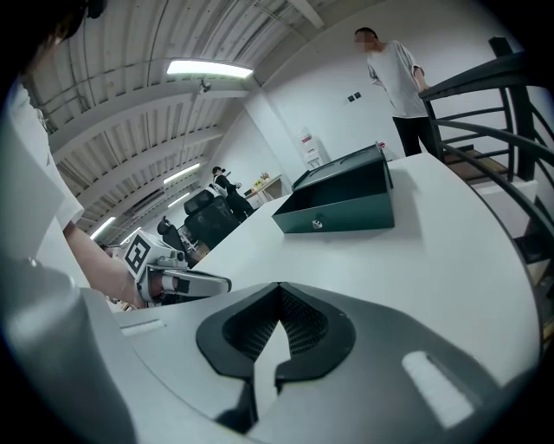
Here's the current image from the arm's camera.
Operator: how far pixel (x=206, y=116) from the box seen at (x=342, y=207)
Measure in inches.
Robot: 152.9 in or so.
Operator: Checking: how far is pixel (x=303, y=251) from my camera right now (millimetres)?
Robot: I'd estimate 240 mm.
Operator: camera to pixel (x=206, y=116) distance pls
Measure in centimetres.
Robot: 249.1 cm or so.
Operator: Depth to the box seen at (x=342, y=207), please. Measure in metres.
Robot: It's roughly 0.192 m from the lens.
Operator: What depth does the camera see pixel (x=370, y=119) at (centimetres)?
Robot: Estimated at 156.1 cm.
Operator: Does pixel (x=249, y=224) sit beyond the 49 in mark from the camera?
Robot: no
